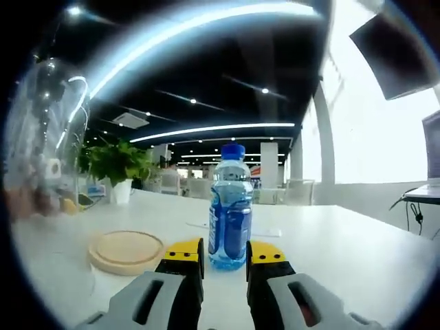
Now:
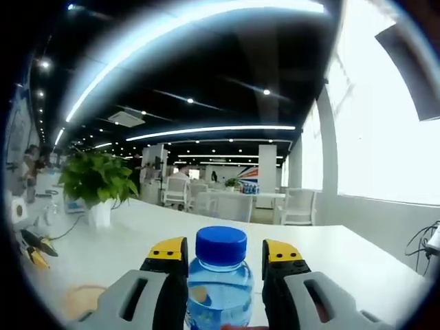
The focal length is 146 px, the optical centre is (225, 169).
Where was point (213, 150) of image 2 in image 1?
[216, 150]
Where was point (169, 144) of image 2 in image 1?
[173, 144]
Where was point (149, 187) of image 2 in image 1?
[154, 185]
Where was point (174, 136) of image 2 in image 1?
[178, 136]
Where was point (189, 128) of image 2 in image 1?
[192, 128]
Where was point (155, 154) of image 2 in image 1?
[159, 154]
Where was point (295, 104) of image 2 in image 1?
[293, 101]
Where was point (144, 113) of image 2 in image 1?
[148, 114]
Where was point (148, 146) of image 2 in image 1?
[151, 147]
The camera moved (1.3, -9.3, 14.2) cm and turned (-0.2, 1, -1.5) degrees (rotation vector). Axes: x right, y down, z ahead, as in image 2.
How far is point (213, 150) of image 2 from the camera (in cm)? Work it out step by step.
In image 1: (216, 150)
Lens distortion: small
Without the rotation = (216, 150) rotated by (0.2, -1, 1.5) degrees = (214, 149)
Parallax in x = 214 − 213 = 1 px, too small to triangulate
Estimated depth ≈ 507.9 cm
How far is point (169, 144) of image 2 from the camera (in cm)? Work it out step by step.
In image 1: (173, 144)
Lens distortion: small
Without the rotation = (173, 144) rotated by (0.2, -1, 1.5) degrees = (171, 142)
Parallax in x = 171 − 169 = 2 px, too small to triangulate
Estimated depth ≈ 506.0 cm
